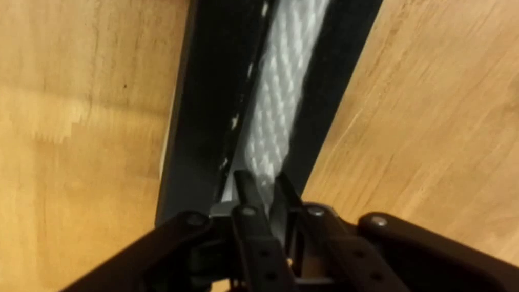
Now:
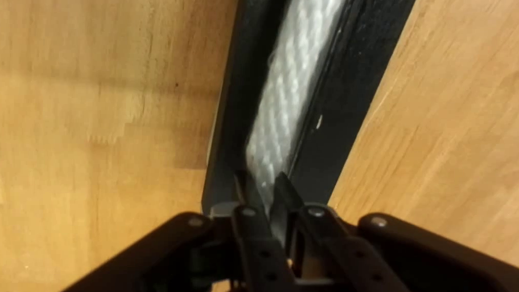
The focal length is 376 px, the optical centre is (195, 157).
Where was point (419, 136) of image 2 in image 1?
[395, 167]
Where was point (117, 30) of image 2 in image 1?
[61, 22]
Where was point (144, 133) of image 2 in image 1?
[92, 135]
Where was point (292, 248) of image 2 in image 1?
on the gripper
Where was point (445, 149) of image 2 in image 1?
[425, 185]
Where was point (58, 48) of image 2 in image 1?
[1, 37]
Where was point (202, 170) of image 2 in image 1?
[155, 180]
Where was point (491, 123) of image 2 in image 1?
[478, 160]
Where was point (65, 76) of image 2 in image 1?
[9, 66]
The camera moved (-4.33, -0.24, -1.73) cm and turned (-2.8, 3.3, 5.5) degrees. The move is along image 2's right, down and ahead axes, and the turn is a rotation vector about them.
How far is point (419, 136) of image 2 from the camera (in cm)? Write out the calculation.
Same point in image 1: (395, 167)
Lens distortion: small
With the camera's turn undone = (395, 167) rotated by (2.8, -3.3, -5.5) degrees = (367, 131)
Shift in x = 367 - 419 = -52 px
Pixels from centre = 367 - 195 = 172 px
Depth = (focal length * move right - pixels from centre * move ahead) / shift = (376 * (-4.33) - 172 * (-1.73)) / (-52) = (-1628.08 - (-297.56)) / (-52) = -1330.52 / (-52) = 25.6 cm
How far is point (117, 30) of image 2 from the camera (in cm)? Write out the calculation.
Same point in image 1: (61, 22)
Lens distortion: small
With the camera's turn undone = (61, 22) rotated by (2.8, -3.3, -5.5) degrees = (19, 13)
Shift in x = 19 - 117 = -98 px
Pixels from centre = 19 - 195 = -176 px
Depth = (focal length * move right - pixels from centre * move ahead) / shift = (376 * (-4.33) - (-176) * (-1.73)) / (-98) = (-1628.08 - 304.48) / (-98) = -1932.56 / (-98) = 19.7 cm
